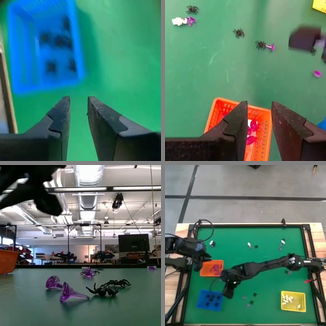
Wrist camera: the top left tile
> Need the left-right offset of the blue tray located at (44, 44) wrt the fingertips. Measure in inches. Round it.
2 in to the left
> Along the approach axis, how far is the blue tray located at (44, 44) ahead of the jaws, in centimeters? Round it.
17 cm
